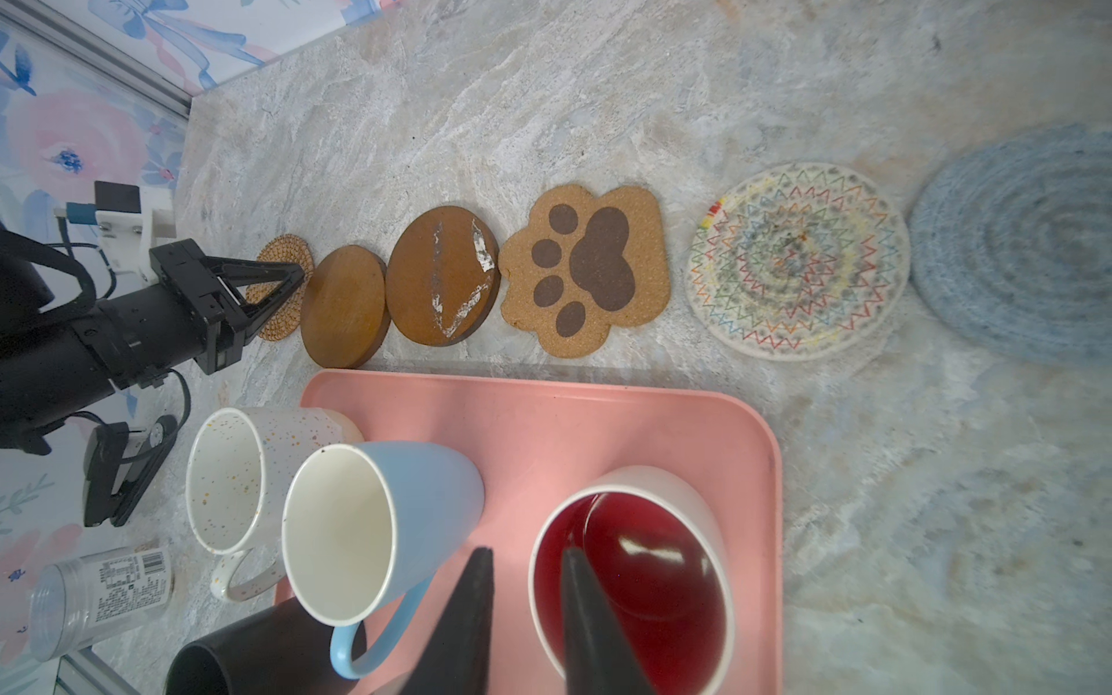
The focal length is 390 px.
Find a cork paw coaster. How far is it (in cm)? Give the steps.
Position in the image: (586, 268)
Edges: (580, 186), (588, 353)
Apparent size = √((588 − 580)² + (353 − 186)²) = 167 px
Real size ≈ 11.6 cm
Distance = focal length × real size / apparent size = 390 × 11.6 / 167 = 27.1 cm
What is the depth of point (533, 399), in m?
0.28
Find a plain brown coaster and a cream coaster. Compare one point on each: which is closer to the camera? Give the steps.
Plain brown coaster: pixel (343, 307), depth ≈ 36.6 cm
Cream coaster: pixel (798, 259), depth ≈ 22.1 cm
Depths: 22.1 < 36.6
Answer: cream coaster
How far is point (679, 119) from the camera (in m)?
0.27
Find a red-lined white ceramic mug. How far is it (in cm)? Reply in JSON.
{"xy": [637, 577], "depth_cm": 22.8}
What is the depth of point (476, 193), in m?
0.34
